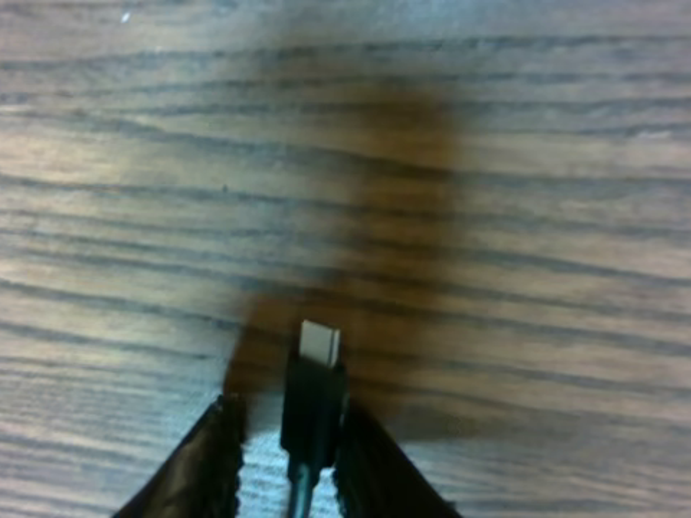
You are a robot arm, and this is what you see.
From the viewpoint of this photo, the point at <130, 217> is 8.5 cm away.
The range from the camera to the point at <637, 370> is 9.2 cm.
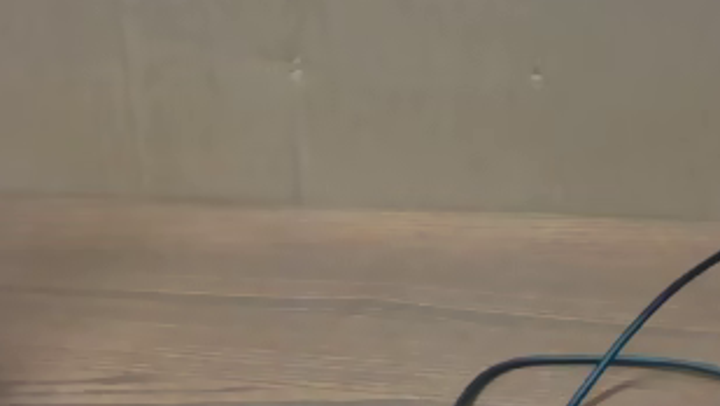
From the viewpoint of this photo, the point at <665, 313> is 47.1 cm away.
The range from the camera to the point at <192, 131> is 65.0 cm.
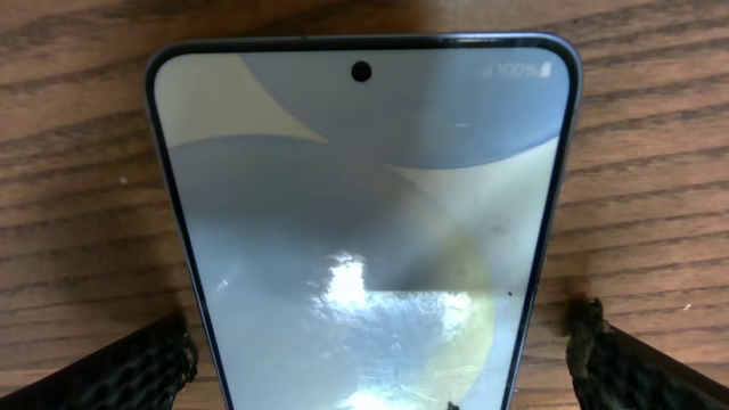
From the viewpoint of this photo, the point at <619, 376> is 6.7 cm away.
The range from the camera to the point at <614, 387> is 6.8 cm.
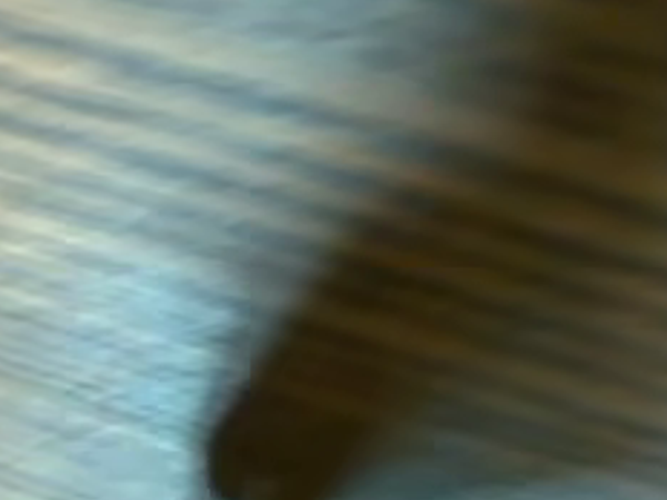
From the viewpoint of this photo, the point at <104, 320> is 9.3 cm away.
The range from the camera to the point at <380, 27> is 7.5 cm.
